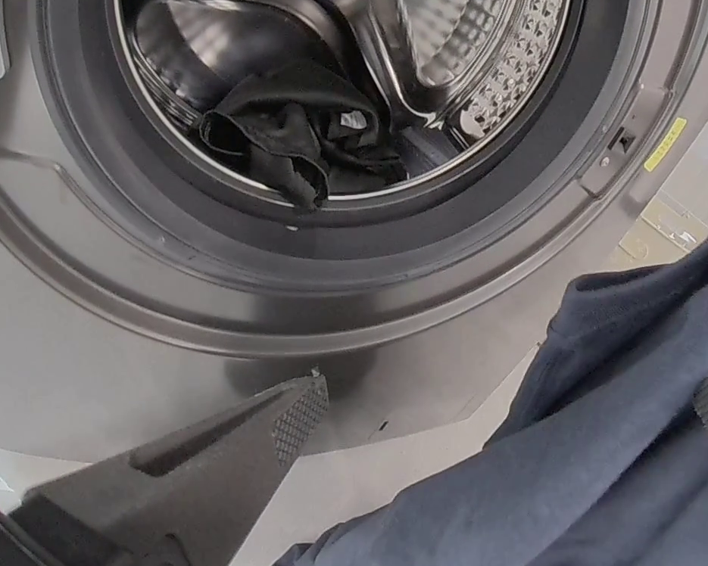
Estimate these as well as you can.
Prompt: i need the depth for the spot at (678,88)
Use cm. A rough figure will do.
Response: 20 centimetres

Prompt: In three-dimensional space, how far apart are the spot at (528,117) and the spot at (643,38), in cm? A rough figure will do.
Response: 11 centimetres

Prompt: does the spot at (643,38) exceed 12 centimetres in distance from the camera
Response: Yep

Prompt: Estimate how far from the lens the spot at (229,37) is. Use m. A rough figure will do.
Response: 0.39 metres

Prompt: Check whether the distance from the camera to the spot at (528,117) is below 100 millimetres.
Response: Nope

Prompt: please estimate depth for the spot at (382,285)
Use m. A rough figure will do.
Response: 0.28 metres

